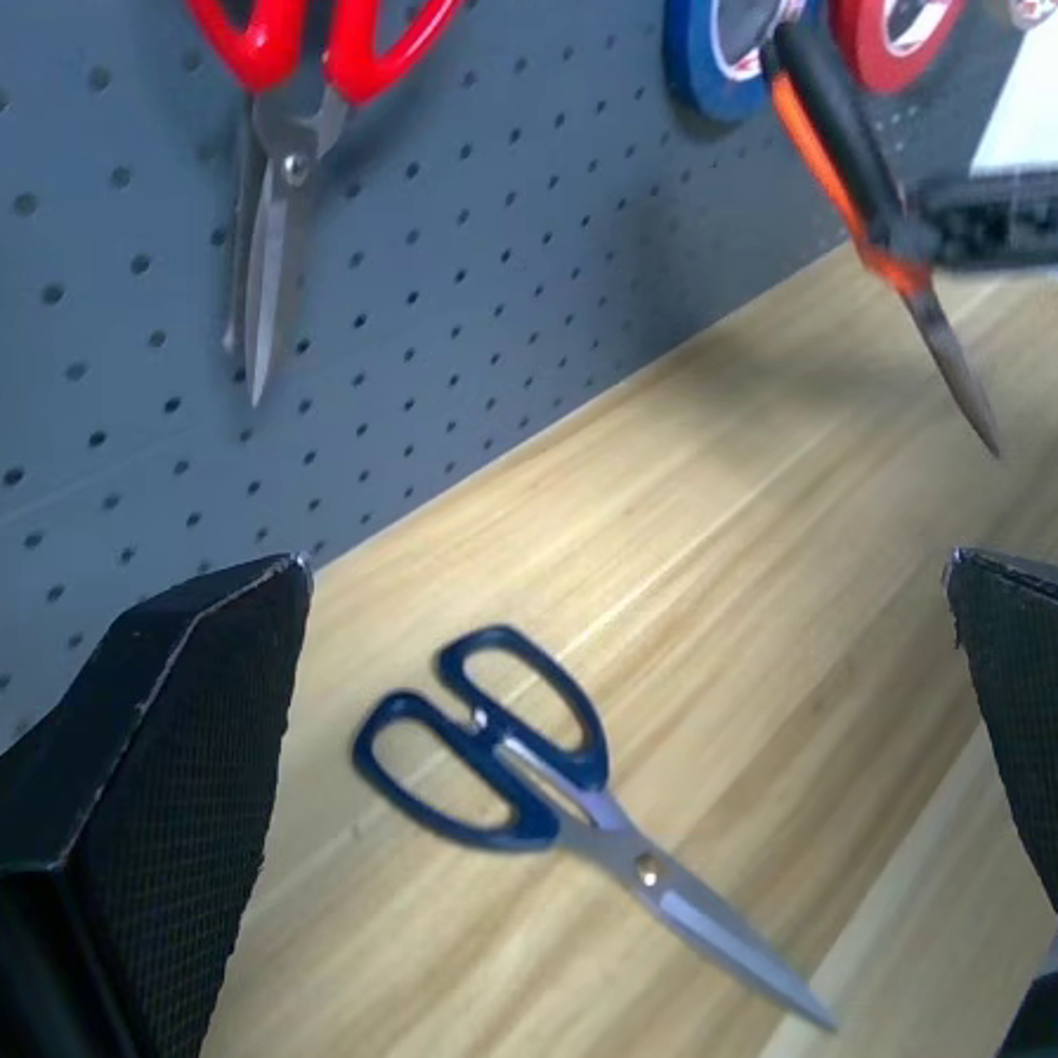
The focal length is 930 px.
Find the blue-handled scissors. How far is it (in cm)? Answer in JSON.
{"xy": [501, 745], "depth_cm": 31.8}
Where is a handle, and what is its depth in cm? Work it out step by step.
Pixel: (532, 830)
Opposite edges: (363, 723), (549, 844)
Size in pixels = sqrt((549 - 363)**2 + (844 - 723)**2) = 222 px
Physical size ~ 7.4 cm
Depth = focal length * physical size / size in pixels = 930 * 7.4 / 222 = 31.0 cm
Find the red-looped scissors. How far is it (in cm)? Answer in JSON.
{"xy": [258, 50], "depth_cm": 20.3}
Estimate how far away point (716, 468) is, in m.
0.432
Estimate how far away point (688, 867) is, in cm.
29.3
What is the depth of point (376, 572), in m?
0.369
